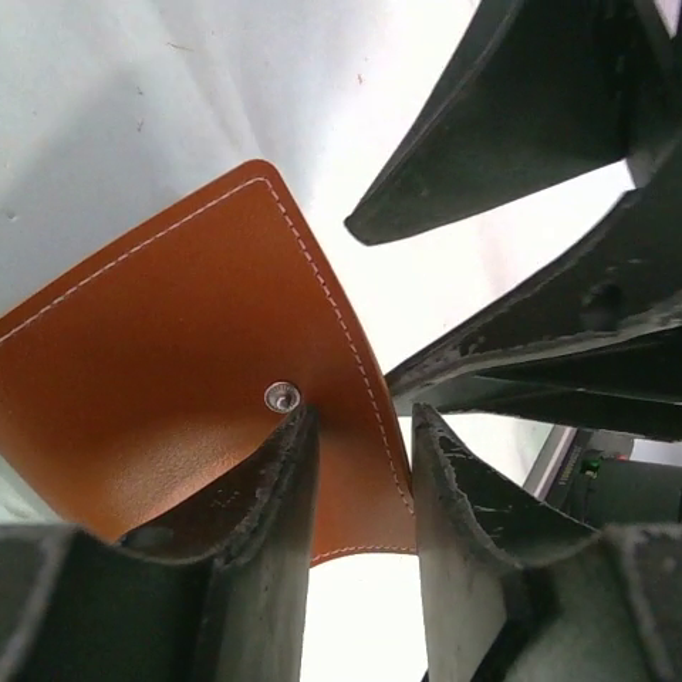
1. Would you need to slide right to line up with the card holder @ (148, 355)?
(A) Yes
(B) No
B
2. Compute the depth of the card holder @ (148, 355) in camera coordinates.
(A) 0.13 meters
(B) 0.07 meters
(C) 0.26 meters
A
